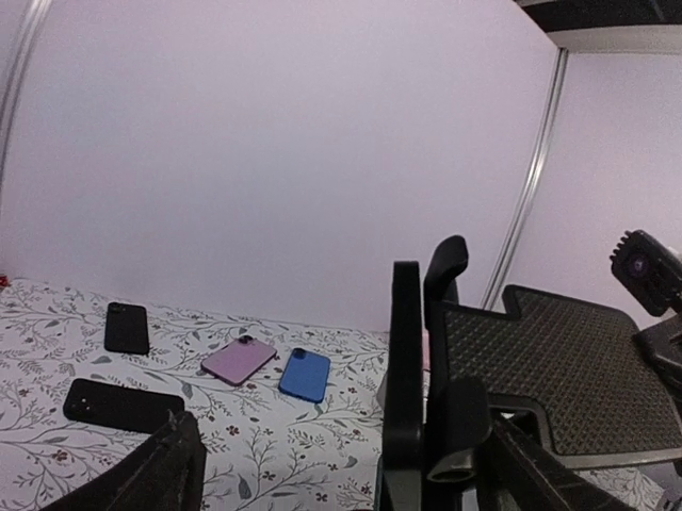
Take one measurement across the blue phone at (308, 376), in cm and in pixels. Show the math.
Actual span ~ 6.9 cm
Endpoints: (286, 369), (326, 382)
Apparent span = sqrt((326 - 286)**2 + (382 - 369)**2) = 42 px
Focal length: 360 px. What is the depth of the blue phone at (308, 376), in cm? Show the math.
Depth = focal length * actual span / apparent span = 360 * 6.9 / 42 = 59.1 cm
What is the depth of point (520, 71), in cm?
81.6
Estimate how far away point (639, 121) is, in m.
0.636
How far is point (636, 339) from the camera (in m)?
0.100
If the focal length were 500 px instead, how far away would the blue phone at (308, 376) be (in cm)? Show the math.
Depth = focal length * actual span / apparent span = 500 * 6.9 / 42 = 82.1 cm
